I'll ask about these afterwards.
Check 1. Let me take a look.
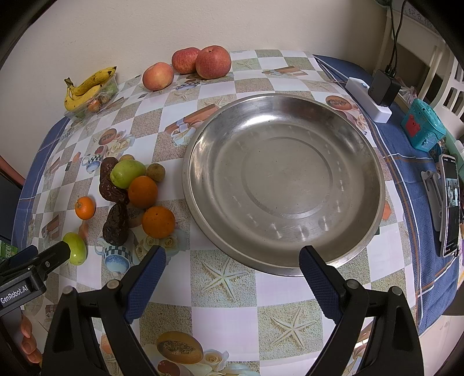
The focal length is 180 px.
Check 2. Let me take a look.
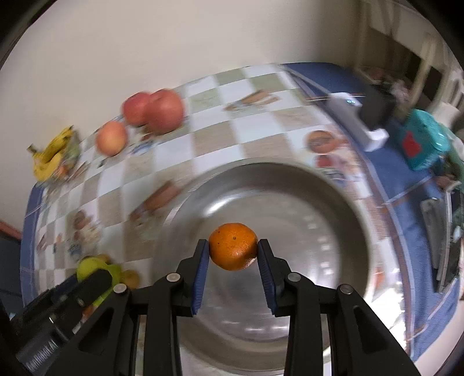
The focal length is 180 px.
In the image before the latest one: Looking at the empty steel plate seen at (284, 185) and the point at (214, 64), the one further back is the point at (214, 64).
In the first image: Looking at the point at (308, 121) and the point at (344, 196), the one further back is the point at (308, 121).
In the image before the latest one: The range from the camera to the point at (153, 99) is 12.0 inches.
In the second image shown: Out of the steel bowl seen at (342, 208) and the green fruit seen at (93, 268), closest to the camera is the green fruit.
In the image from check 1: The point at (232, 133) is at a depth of 9.0 inches.
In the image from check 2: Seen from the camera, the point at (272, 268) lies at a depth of 3.4 inches.
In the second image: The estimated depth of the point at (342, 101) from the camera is 8.7 inches.
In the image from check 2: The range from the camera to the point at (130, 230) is 8.9 inches.
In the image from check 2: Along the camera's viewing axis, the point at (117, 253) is 8.5 inches out.
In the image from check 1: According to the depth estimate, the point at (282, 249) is 6.6 inches from the camera.
